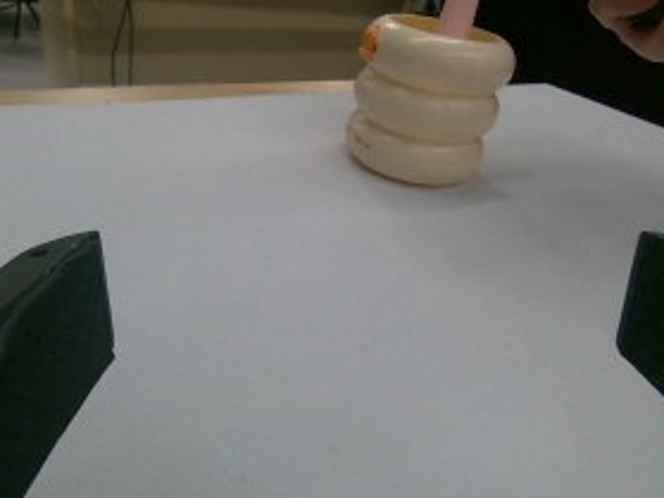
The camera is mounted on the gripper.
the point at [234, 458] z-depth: 17 cm
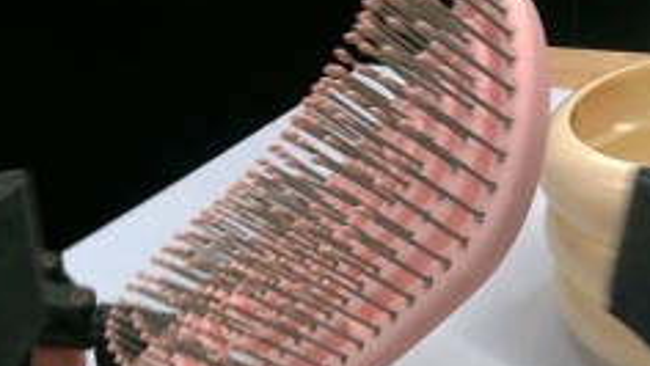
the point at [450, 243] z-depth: 11 cm
